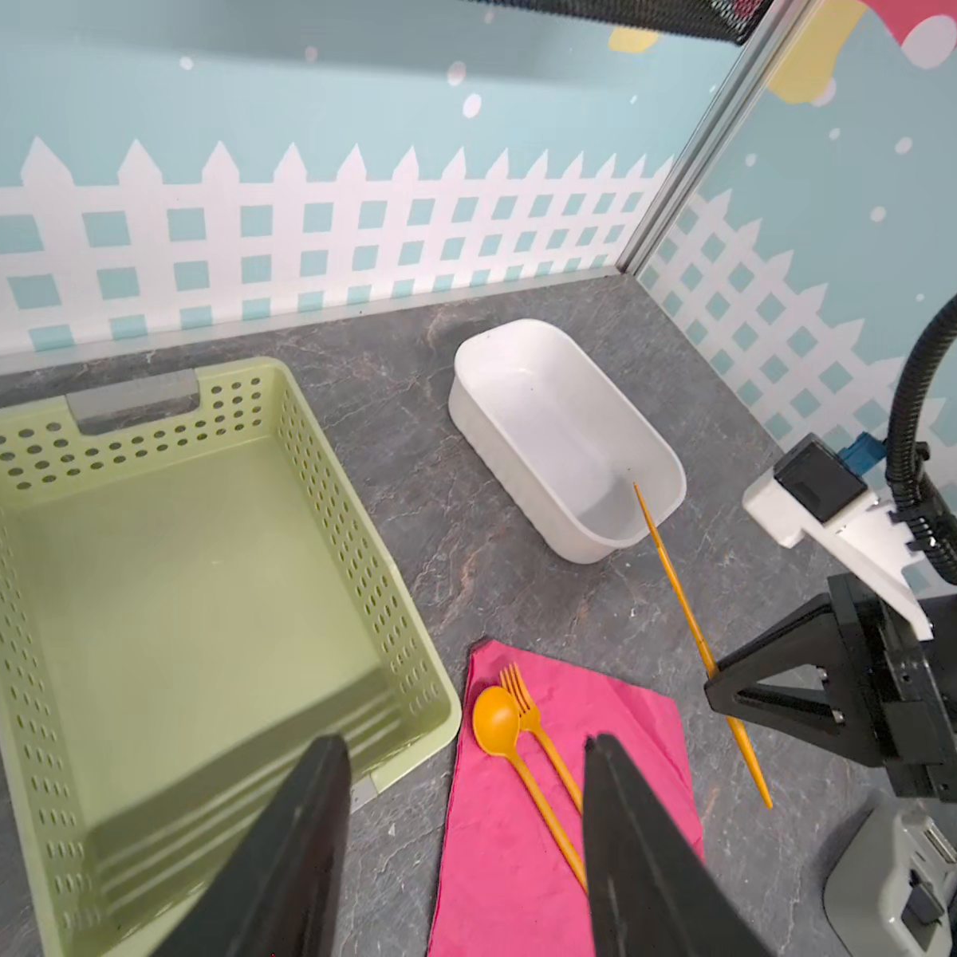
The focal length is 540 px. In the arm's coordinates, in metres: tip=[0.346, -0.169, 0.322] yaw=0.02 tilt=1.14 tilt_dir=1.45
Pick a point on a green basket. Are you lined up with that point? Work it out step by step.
Green basket: pixel (352, 540)
Spot straight below the gripper: (308, 865)
Offset right in the picture ≈ -0.002 m
Offset up in the picture ≈ 0.183 m
Picture right, in the arm's axes = (cos(yaw), sin(yaw)) = (cos(0.02), sin(0.02)) = (1.000, 0.020)
Picture up, in the arm's axes = (-sin(yaw), cos(yaw)) = (-0.020, 1.000)
Move = offset right × picture right + offset up × picture up = -0.002 × (1.000, 0.020) + 0.183 × (-0.020, 1.000) = (-0.006, 0.183) m
New position = tip + move = (0.346, -0.169) + (-0.006, 0.183) = (0.340, 0.014) m
Length of the move = √((-0.006)² + 0.183²) = 0.183 m
Lined up (within 0.02 m)? 0.183 ≥ 0.02, so no
